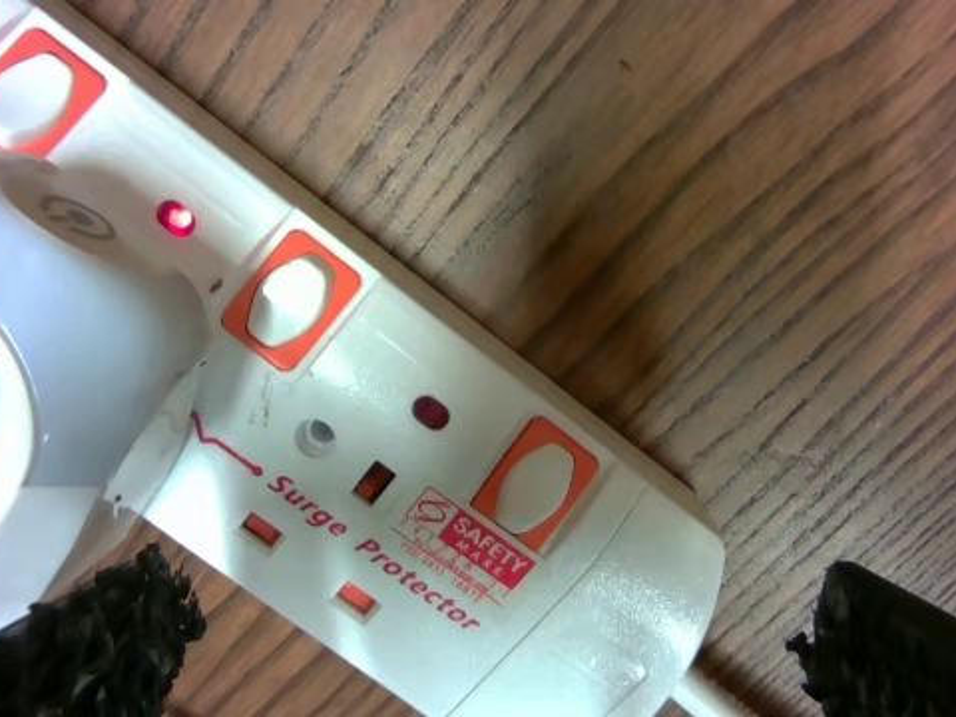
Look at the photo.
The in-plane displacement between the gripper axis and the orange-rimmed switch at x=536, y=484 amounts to 6 mm right and 1 mm up.
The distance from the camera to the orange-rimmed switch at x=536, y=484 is 118 mm.
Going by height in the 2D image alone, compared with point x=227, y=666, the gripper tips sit higher.
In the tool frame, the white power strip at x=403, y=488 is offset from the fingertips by 19 mm left, 0 mm up and 25 mm forward.
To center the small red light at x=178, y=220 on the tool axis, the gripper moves 56 mm left and 46 mm up.
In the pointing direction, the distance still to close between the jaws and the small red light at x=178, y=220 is 37 mm.
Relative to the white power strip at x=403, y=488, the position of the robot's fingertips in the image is lower.
